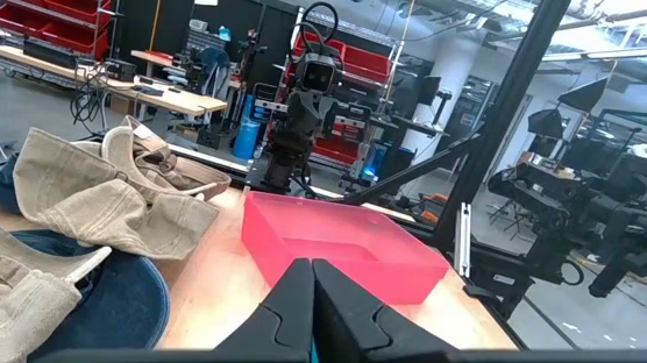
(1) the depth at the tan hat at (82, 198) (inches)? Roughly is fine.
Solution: 15 in.
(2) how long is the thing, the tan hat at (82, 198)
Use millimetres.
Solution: My estimate is 183 mm.
